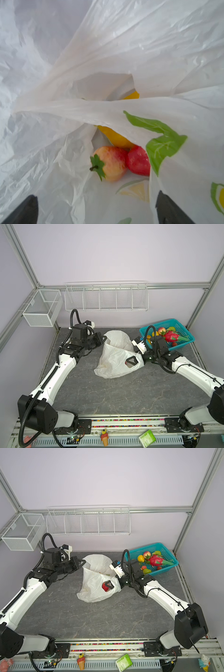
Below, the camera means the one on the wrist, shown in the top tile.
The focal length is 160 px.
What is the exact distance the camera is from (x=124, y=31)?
0.409 feet

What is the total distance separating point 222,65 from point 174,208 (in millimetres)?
104

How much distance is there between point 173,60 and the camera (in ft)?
0.442

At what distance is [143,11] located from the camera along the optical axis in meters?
0.113

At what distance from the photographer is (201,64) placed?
0.434ft

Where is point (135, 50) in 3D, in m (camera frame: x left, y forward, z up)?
(-0.019, 0.133, 0.048)

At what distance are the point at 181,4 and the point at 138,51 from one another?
0.040 metres

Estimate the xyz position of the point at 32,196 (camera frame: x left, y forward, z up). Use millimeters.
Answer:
(45, 84, -44)

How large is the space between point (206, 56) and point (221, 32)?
0.017 metres

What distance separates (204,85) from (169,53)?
0.040 metres

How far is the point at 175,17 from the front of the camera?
0.359 ft

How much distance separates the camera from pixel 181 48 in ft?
0.409

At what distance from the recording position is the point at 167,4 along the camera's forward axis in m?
0.107

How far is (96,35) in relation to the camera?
0.131 m

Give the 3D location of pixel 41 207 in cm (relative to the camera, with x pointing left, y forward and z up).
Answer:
(9.5, 20.2, -12.1)

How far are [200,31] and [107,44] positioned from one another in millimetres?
66

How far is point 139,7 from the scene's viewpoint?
112 mm
